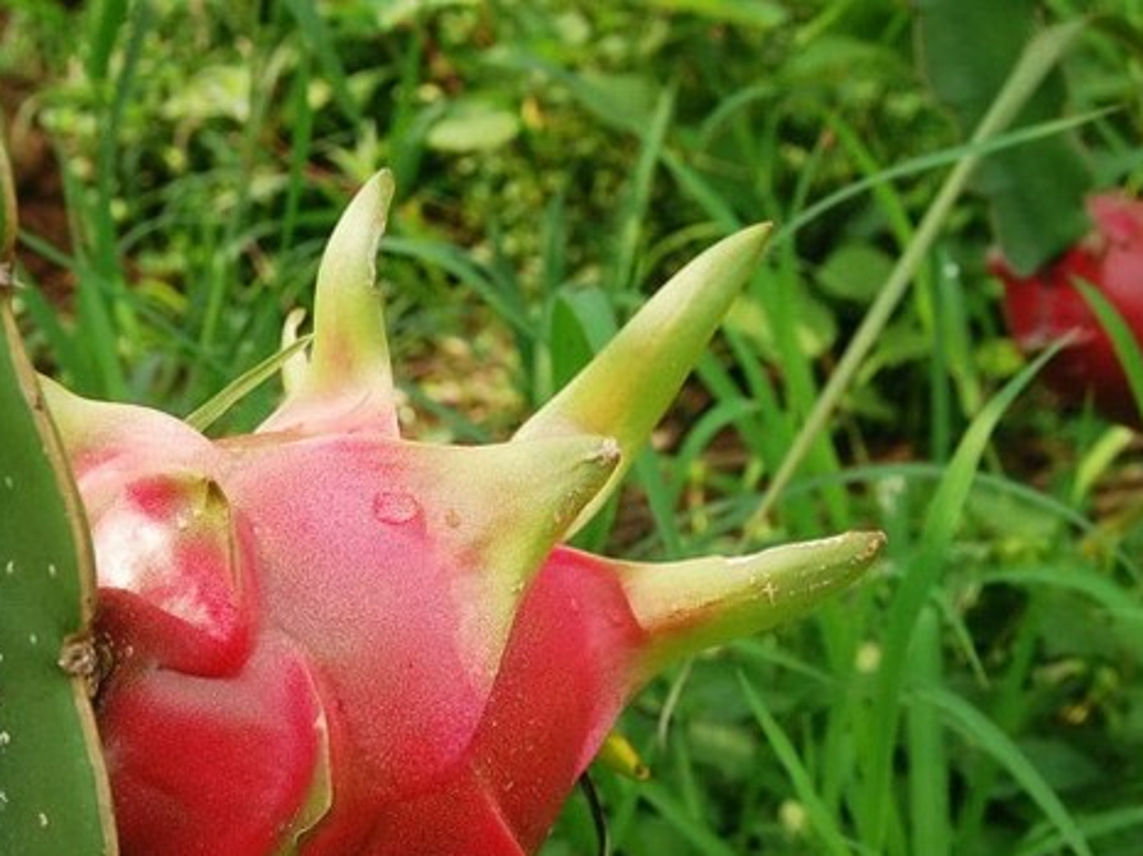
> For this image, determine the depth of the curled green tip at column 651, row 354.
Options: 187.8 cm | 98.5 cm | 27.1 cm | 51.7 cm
51.7 cm
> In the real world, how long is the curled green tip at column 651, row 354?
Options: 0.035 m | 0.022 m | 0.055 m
0.055 m
